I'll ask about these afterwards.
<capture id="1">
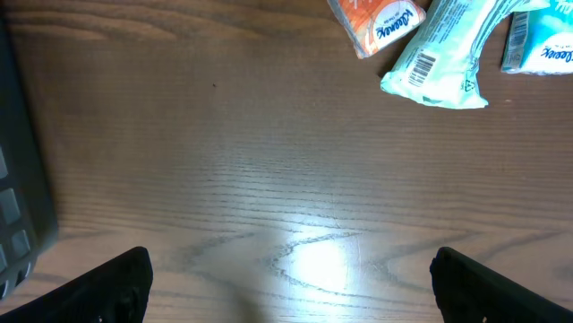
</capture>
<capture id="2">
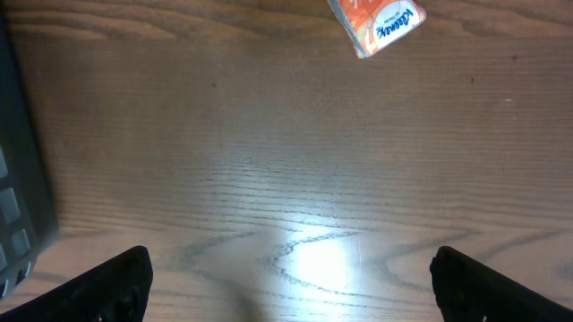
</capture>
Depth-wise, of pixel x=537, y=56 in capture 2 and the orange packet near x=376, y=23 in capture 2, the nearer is the orange packet near x=376, y=23 in capture 2.
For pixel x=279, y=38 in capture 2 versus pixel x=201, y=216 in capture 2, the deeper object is pixel x=201, y=216 in capture 2.
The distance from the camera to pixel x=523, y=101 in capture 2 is 0.254 m.
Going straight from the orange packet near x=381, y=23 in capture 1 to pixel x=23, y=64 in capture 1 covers 0.305 m.
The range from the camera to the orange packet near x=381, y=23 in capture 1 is 0.208 m.
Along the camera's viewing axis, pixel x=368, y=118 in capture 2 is 0.260 m out.
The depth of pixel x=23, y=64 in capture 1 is 0.254 m.
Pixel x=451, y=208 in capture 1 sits 0.280 m from the camera.
